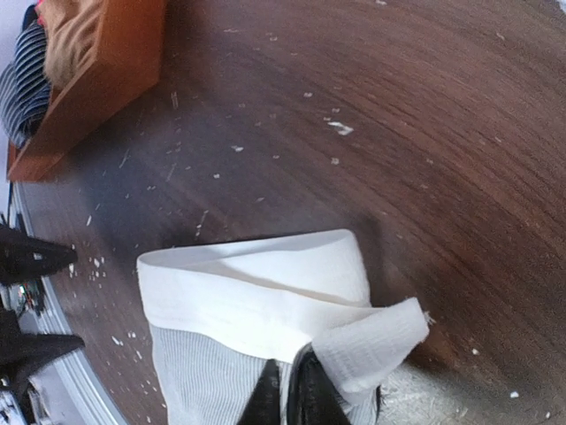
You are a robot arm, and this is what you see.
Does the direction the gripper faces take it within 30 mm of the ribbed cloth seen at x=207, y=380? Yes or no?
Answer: No
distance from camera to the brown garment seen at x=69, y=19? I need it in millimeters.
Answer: 140
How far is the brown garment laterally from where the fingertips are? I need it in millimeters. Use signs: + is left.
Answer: +152
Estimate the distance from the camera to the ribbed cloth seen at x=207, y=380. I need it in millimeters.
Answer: 136
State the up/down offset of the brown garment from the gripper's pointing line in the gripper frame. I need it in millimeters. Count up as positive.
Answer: +152
